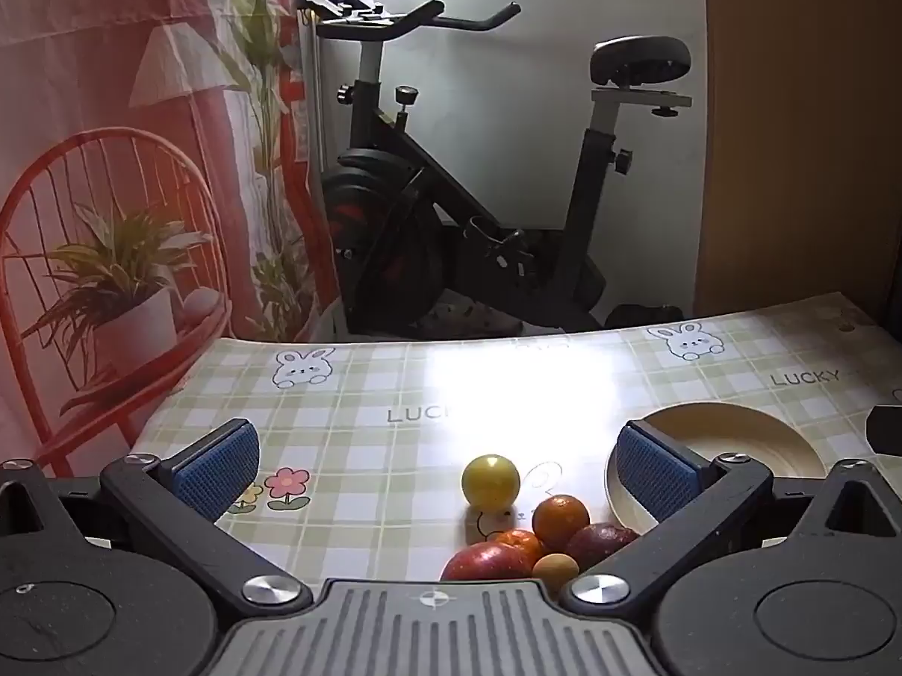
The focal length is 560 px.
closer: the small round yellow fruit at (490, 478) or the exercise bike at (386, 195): small round yellow fruit
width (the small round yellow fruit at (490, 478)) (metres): 0.045
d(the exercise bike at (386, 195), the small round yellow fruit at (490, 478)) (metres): 1.038
